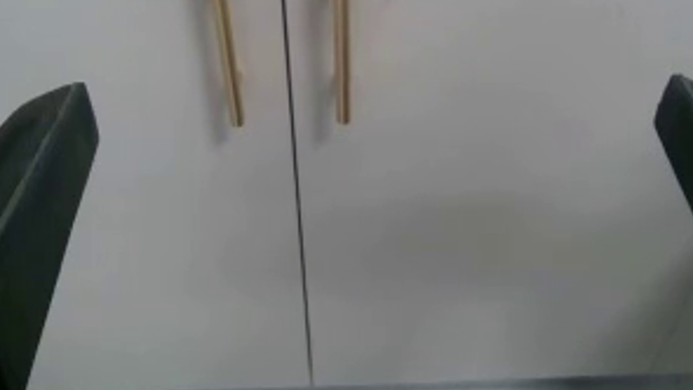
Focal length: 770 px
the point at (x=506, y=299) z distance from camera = 0.82 meters.
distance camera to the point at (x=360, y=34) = 0.55 meters.
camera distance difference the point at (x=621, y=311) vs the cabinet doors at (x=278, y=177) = 0.20 meters.
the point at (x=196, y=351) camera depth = 0.87 meters.
